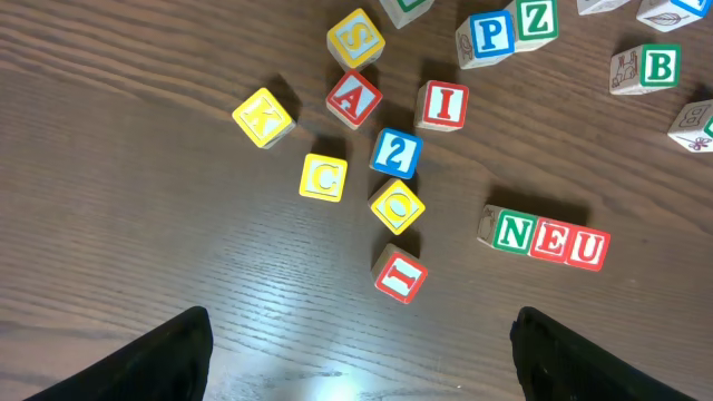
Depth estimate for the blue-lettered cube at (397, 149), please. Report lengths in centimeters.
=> ~25 cm.
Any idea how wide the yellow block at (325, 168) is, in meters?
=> ~0.03 m.
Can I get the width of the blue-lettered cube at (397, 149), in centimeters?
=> ~3 cm.
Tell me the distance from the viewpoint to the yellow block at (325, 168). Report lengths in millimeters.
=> ~251 mm.
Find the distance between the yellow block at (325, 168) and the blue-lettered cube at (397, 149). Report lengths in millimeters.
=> ~51 mm.
